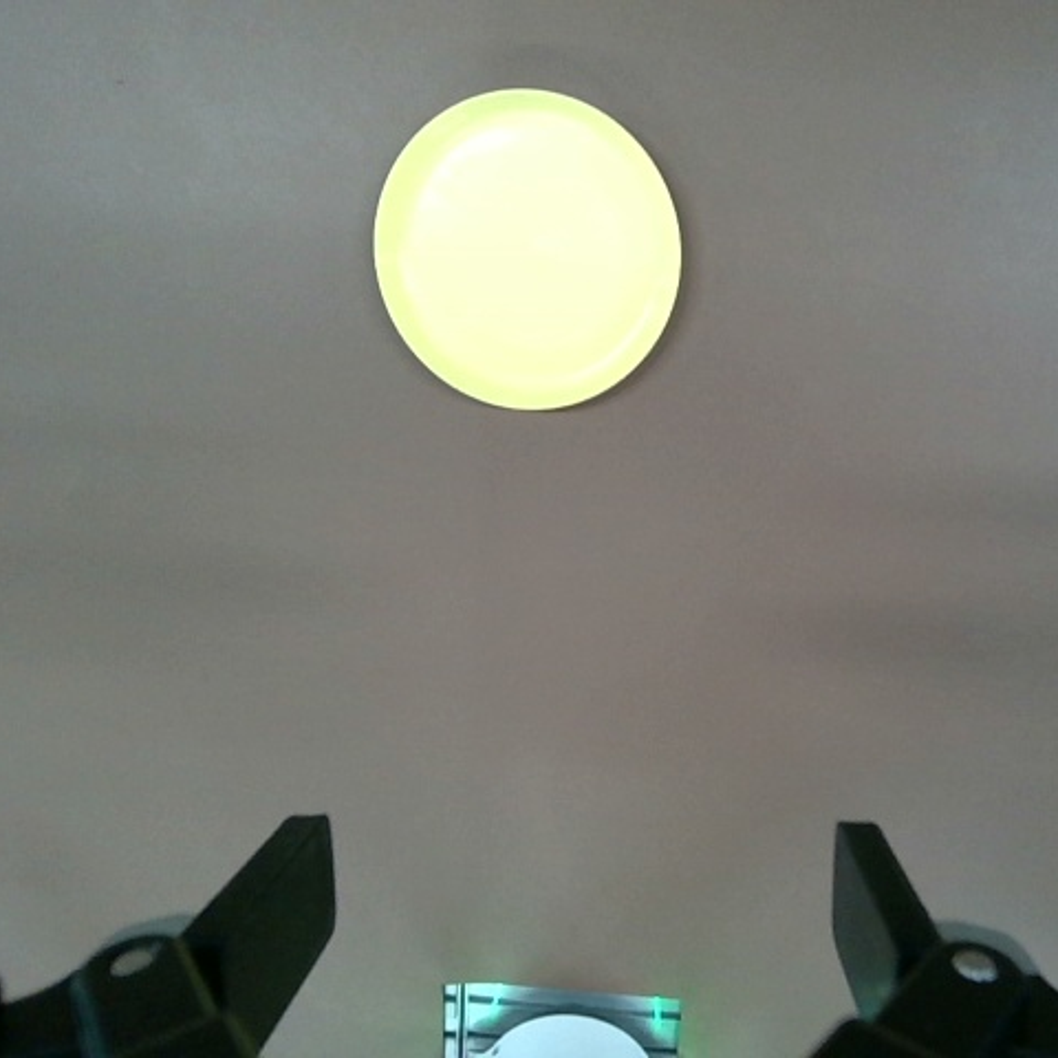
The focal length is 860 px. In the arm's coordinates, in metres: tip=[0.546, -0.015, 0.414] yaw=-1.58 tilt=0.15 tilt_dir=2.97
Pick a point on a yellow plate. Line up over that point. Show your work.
Yellow plate: pixel (530, 247)
Spot straight below the gripper: (641, 456)
Gap right in the image ≈ -0.066 m
Gap up in the image ≈ 0.132 m
Image right, in the arm's axes = (cos(yaw), sin(yaw)) = (cos(-1.58), sin(-1.58)) = (-0.009, -1.000)
Image up, in the arm's axes = (-sin(yaw), cos(yaw)) = (1.000, -0.009)
Move = gap right · image right + gap up · image up = -0.066 · (-0.009, -1.000) + 0.132 · (1.000, -0.009) = (0.133, 0.065) m
Goal = tip + move = (0.546, -0.015) + (0.133, 0.065) = (0.679, 0.050) m
Length of the move = √(0.133² + 0.065²) = 0.148 m
Already lined up (within 0.02 m)? 0.148 ≥ 0.02, so no
